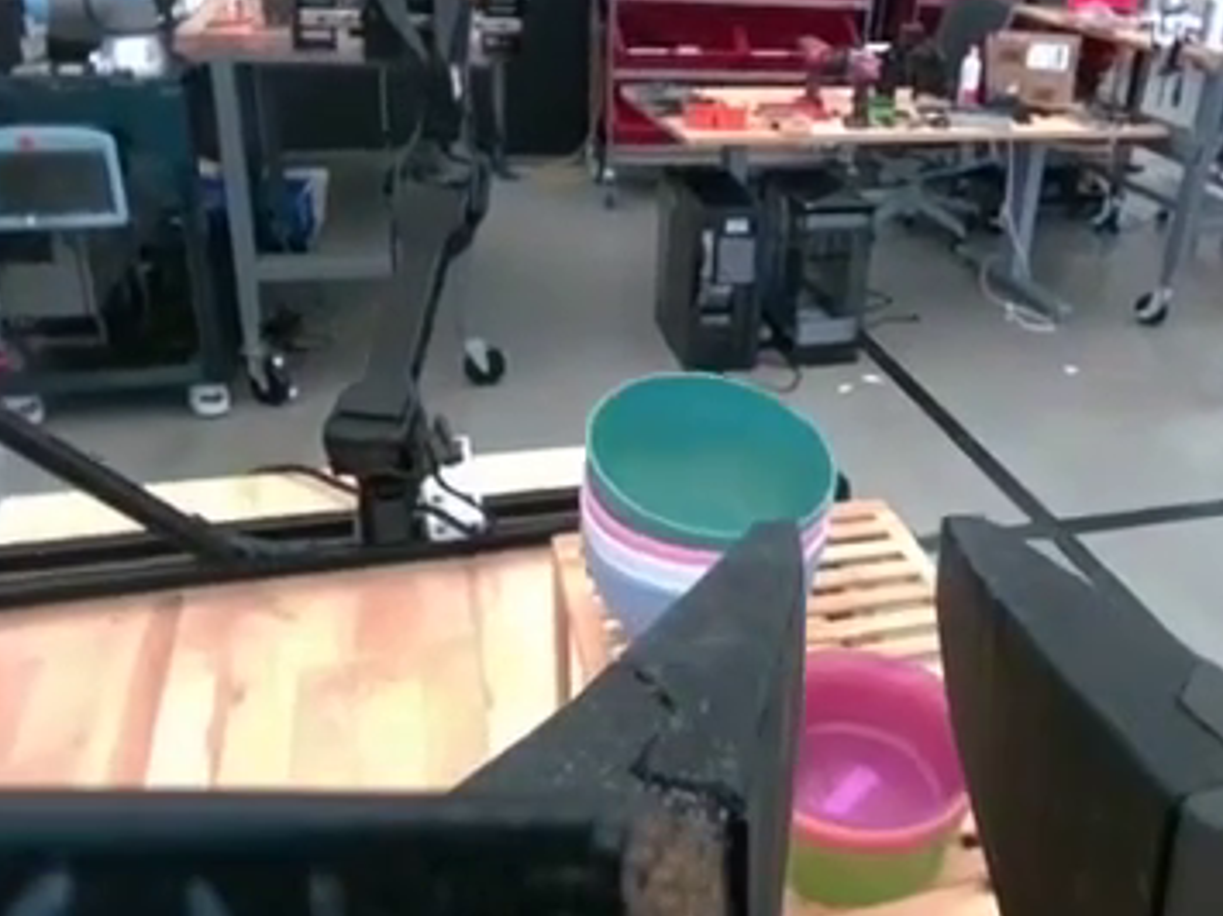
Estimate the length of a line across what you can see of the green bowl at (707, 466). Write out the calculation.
Actual size ≈ 14.5 cm
Opposite edges: (587, 461), (831, 461)
Apparent size = 831 - 587 = 244 px
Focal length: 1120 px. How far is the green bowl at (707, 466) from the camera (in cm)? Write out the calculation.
Distance from the camera = focal length × actual size / apparent size = 1120 × 14.5 / 244 = 66.6 cm
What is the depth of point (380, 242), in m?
3.245
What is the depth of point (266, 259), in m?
2.955
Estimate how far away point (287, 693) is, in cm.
85.6
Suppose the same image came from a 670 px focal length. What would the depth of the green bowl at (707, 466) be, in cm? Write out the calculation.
Distance from the camera = focal length × actual size / apparent size = 670 × 14.5 / 244 = 39.8 cm
